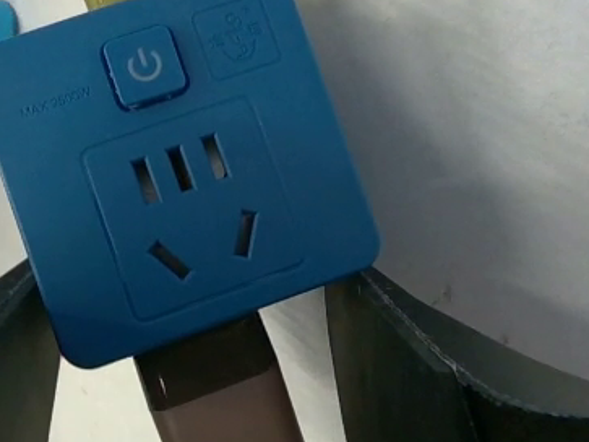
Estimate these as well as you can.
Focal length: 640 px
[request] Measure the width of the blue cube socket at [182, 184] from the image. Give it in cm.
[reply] 5.6 centimetres
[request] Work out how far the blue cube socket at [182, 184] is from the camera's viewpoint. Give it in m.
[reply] 0.109 metres
